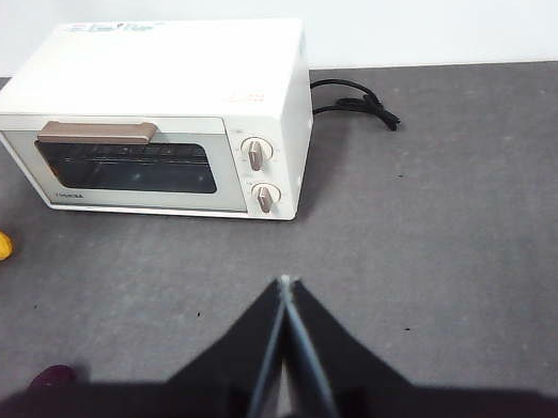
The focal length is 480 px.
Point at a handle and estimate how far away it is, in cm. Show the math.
Location: (57, 132)
Edge pixels: (40, 131), (154, 134)
Apparent size = sqrt((154 - 40)**2 + (134 - 131)**2) = 114 px
True size ~ 13.5 cm
Depth = focal length * true size / apparent size = 480 * 13.5 / 114 = 56.8 cm
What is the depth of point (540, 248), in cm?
60.5
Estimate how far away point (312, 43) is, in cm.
88.1
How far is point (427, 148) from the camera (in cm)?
74.5
